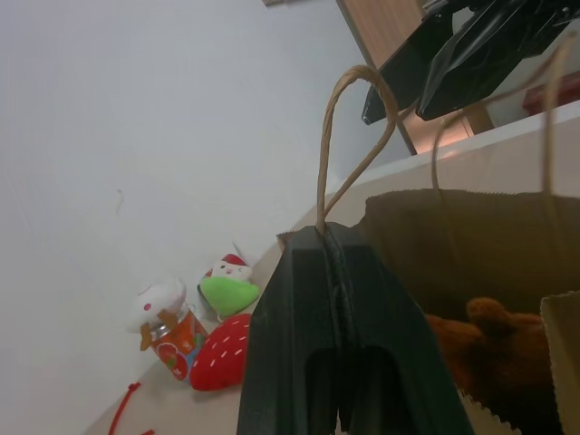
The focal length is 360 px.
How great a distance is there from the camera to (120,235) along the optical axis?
23.60 inches

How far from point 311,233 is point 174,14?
0.857 meters

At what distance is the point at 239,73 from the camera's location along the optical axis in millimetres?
842

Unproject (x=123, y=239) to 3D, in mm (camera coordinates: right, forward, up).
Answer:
(-276, 601, -35)

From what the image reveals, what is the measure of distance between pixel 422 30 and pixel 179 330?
0.415m

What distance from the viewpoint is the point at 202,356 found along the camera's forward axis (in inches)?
16.42

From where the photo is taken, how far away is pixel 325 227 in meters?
0.094

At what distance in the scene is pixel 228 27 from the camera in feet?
2.777

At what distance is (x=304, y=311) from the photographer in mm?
63

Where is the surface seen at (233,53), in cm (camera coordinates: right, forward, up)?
(-13.0, 84.1, 38.8)

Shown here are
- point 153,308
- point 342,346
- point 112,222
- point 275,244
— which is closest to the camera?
point 342,346

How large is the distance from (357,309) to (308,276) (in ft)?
0.040

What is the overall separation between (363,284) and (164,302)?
0.429 m

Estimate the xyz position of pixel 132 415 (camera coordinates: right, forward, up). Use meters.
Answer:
(-0.210, 0.480, -0.266)

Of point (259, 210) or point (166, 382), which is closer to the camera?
point (166, 382)

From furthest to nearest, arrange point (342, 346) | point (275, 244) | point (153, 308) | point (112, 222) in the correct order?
point (275, 244)
point (112, 222)
point (153, 308)
point (342, 346)

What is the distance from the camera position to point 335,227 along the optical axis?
0.299 ft

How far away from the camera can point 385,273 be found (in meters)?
0.070

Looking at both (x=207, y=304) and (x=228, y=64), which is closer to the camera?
(x=207, y=304)

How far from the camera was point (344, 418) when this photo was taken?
65mm

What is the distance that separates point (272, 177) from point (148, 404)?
524mm

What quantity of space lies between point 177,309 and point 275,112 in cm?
58.3

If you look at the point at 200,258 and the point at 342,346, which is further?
the point at 200,258
